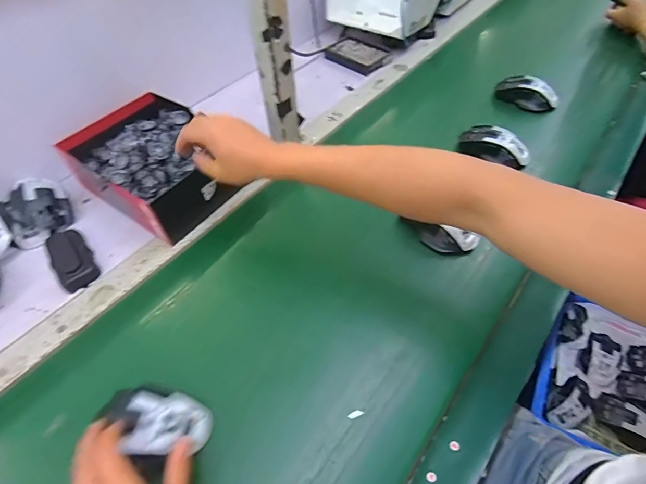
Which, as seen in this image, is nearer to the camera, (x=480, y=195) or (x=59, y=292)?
(x=480, y=195)

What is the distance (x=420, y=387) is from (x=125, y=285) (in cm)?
47.4

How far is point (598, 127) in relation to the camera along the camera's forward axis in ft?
2.61

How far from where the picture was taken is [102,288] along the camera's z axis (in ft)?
1.66

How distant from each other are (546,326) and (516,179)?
0.666ft

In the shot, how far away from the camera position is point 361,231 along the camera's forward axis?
618 millimetres

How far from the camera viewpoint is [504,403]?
1.315ft

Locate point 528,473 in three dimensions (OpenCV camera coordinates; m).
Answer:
(0.266, 0.301, 0.485)

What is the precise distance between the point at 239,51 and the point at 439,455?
0.75 metres

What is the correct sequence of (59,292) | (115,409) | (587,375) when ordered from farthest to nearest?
(587,375), (59,292), (115,409)

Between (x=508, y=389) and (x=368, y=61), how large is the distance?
720 millimetres

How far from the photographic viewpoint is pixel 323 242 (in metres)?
0.63

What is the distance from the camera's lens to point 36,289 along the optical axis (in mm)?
507

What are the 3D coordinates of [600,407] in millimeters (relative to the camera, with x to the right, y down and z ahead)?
(526, 314, 705)

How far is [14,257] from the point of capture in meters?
0.54

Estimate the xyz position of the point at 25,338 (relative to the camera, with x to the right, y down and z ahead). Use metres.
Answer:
(-0.374, 0.121, 0.468)

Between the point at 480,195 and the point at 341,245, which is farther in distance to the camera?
the point at 341,245

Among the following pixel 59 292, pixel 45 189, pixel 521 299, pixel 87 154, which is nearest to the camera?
pixel 521 299

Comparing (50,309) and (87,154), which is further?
(87,154)

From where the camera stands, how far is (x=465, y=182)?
347 mm

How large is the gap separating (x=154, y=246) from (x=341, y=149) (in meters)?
0.32

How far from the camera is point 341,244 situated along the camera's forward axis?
2.059ft

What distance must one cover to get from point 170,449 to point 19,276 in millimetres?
355
